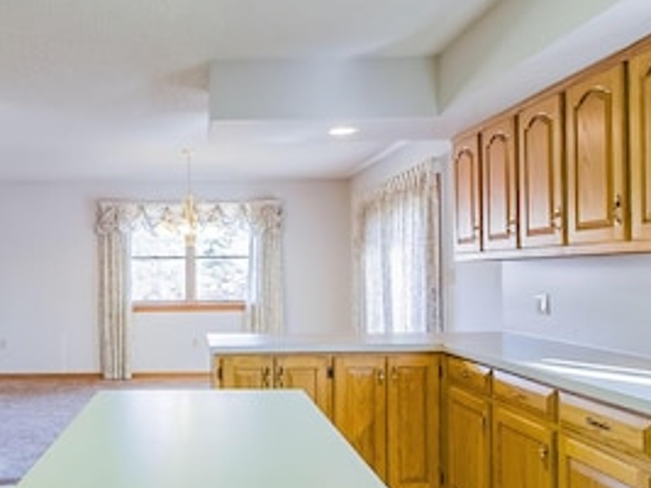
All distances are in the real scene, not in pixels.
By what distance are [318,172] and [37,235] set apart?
3288 millimetres

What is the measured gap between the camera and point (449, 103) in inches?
139

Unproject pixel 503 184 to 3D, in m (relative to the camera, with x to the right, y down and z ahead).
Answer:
(0.85, -0.30, 3.56)

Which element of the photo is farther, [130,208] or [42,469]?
[130,208]

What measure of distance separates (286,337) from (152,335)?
3.91 meters

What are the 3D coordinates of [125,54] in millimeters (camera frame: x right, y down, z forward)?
(-1006, -944, 3126)

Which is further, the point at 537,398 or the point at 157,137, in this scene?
the point at 157,137

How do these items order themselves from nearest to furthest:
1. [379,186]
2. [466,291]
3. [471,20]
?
1. [471,20]
2. [466,291]
3. [379,186]

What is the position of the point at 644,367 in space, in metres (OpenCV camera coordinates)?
(1.13, 0.46, 2.67)

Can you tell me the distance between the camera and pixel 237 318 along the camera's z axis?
7580 millimetres

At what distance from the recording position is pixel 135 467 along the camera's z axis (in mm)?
1257

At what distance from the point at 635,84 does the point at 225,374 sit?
2.17 m

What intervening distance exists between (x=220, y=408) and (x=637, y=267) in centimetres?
199

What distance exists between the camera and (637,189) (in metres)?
2.58

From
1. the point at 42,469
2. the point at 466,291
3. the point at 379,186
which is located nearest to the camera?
the point at 42,469

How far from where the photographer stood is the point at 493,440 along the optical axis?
9.90 ft

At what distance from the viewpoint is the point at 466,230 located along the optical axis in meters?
3.97

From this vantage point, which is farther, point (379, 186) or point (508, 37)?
point (379, 186)

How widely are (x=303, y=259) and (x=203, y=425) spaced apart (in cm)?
605

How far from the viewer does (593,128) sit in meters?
2.82

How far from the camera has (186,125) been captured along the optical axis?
4.69 meters

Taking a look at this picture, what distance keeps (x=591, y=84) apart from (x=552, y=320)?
4.31 feet

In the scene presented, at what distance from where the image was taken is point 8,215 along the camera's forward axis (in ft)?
22.8
